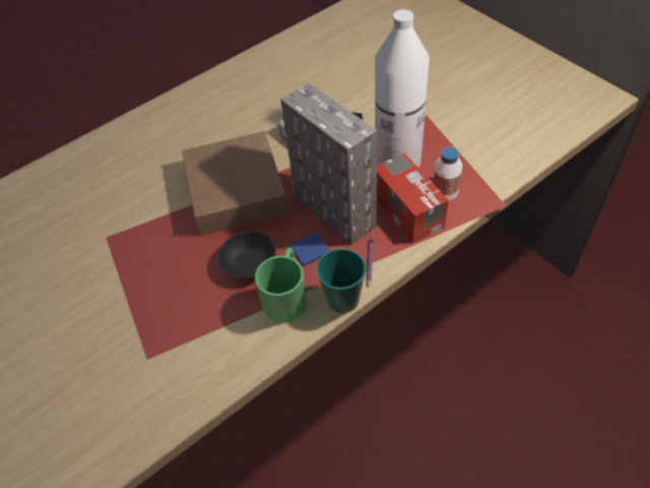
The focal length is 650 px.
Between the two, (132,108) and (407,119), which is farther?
(132,108)

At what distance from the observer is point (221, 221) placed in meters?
1.14

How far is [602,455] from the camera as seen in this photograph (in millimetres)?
1486

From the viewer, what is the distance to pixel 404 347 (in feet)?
5.54

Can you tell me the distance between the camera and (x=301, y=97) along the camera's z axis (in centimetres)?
101.3

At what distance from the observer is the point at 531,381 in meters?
1.61

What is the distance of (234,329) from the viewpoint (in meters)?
1.03

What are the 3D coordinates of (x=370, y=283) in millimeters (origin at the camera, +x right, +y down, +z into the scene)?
(74, 64, 1061)

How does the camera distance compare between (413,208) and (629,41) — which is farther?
(629,41)

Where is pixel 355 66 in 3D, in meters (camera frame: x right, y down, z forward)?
(0.068, -0.389, 1.417)

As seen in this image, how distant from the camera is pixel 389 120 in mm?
1106

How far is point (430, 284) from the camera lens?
1.80 meters

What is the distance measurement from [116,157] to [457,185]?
26.40 inches

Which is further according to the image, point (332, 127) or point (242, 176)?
point (242, 176)

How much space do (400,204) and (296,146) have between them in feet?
0.66

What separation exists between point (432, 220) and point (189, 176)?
17.39 inches

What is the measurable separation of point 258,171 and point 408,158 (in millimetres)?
270

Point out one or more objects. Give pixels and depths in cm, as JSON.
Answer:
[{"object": "box", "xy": [234, 183], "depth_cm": 115.2}, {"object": "bottle", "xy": [448, 172], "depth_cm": 111.1}]
